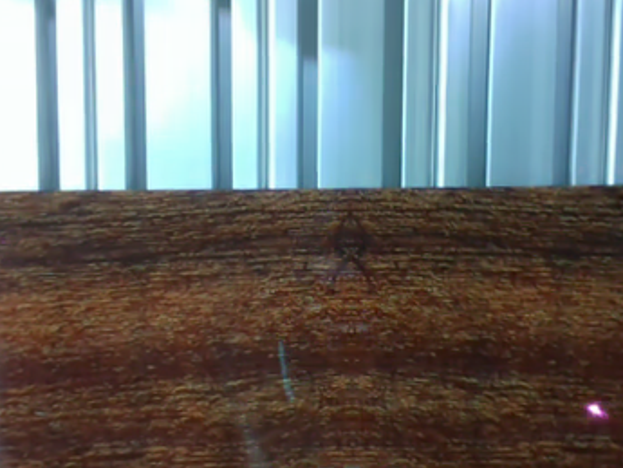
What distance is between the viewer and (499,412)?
0.383 metres

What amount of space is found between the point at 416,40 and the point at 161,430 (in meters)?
0.219

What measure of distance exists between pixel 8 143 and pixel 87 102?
0.136 feet

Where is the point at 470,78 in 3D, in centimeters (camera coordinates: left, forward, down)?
(-7.4, 37.8, -7.2)

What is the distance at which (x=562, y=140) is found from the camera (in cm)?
37.7

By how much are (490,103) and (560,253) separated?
0.255 feet

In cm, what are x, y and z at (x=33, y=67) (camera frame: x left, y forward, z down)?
(12.7, 38.6, -7.6)

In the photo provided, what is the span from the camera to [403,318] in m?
0.383

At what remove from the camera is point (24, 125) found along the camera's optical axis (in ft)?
1.270

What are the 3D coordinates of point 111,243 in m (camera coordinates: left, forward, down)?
(0.093, 0.387, 0.004)

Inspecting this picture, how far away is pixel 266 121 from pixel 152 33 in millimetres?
65

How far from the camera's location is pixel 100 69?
1.261 feet

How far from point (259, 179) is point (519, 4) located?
145mm

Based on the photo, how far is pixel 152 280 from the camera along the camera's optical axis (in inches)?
15.23

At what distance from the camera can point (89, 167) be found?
387 mm

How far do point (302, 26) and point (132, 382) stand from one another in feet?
0.606

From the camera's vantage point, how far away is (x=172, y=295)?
38.7cm

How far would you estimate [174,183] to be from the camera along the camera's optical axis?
386 millimetres
